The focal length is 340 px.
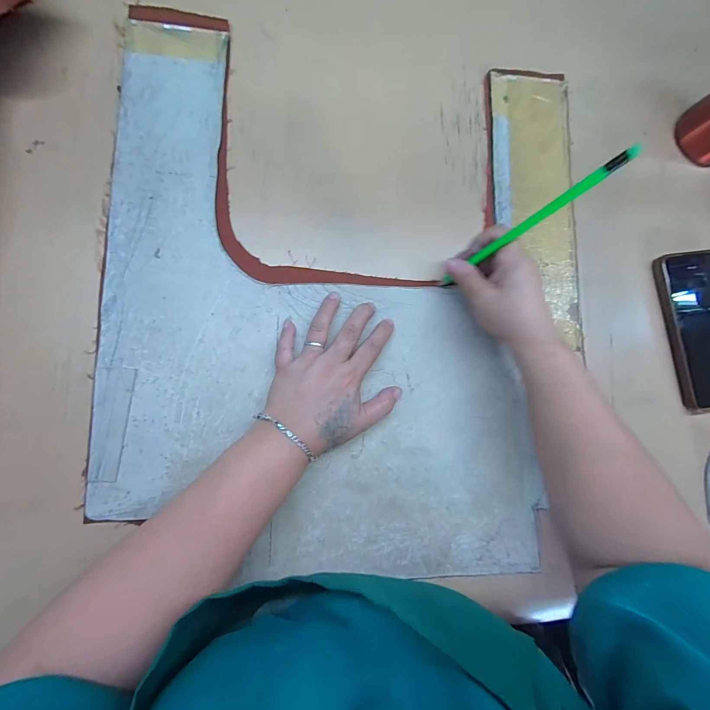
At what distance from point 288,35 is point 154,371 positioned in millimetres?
366

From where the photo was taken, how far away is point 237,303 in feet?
1.032

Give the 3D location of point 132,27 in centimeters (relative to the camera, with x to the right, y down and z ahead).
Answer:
(-21.5, -31.5, 32.3)

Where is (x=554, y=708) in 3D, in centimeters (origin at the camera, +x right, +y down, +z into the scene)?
(9.5, 16.9, 16.4)

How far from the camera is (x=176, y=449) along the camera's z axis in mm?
295

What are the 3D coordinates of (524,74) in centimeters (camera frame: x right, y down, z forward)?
(18.8, -31.3, 38.0)

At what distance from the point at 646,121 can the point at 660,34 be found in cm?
13.6

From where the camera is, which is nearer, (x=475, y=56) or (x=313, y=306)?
(x=313, y=306)

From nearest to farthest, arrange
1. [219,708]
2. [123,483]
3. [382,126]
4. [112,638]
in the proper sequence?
[219,708] → [112,638] → [123,483] → [382,126]

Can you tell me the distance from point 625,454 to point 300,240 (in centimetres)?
32.3

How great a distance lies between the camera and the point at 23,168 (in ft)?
0.975

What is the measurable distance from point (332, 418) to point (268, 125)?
29.3 cm

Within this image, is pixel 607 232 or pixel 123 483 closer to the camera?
pixel 123 483

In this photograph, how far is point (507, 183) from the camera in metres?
0.365

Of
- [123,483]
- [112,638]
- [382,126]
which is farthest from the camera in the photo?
[382,126]

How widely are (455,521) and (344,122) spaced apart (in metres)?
0.409

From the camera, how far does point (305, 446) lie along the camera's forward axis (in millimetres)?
270

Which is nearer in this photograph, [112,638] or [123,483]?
[112,638]

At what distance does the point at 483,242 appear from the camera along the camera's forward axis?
297 mm

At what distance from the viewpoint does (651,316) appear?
373 mm

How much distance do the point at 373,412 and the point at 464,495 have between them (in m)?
0.124

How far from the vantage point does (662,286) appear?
374mm

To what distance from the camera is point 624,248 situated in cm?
38.0
